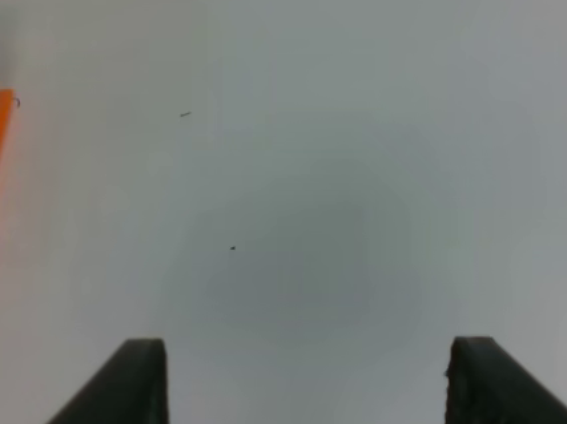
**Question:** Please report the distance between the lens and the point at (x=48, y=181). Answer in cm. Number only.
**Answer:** 51.4

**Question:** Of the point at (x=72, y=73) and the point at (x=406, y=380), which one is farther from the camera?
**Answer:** point at (x=72, y=73)

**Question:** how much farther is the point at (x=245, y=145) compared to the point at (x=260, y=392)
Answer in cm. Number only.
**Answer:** 10.9

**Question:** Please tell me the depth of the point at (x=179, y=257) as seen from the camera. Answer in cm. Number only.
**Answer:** 46.4

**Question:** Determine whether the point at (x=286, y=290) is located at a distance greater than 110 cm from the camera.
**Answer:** No.

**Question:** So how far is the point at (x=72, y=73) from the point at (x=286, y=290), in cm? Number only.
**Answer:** 25.1

